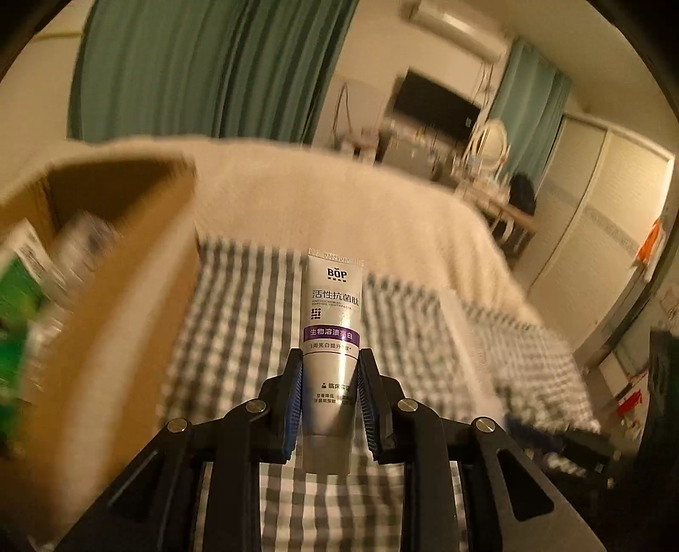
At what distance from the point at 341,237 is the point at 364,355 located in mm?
287

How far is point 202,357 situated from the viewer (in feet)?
0.660

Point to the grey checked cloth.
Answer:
[238, 323]

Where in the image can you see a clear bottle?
[81,255]

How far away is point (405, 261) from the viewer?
1.339 ft

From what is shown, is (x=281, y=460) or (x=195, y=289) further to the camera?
(x=195, y=289)

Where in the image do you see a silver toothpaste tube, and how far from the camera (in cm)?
(333, 323), 11.2 cm

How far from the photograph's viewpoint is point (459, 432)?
0.067 meters

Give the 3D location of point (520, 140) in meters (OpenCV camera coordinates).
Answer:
(1.697, -1.334, 1.626)

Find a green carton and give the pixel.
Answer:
[17,323]

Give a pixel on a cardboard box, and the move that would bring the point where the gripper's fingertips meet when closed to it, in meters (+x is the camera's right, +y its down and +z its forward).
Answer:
(115, 272), offset (-0.107, -0.043, -0.035)

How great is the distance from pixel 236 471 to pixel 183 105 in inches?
86.11

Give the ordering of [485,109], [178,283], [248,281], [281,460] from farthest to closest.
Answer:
[485,109]
[248,281]
[178,283]
[281,460]

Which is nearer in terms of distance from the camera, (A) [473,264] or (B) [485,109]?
(A) [473,264]

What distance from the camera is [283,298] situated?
0.281 meters

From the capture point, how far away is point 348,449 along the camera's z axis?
0.097m

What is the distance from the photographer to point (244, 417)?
71 millimetres

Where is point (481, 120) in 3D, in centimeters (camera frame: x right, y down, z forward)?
(125.6, -141.9, 161.8)

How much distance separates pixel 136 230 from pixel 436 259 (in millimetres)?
442

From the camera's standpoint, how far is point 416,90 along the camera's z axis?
5.025ft

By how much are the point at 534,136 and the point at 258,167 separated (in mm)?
2604

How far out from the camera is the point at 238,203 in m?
0.361
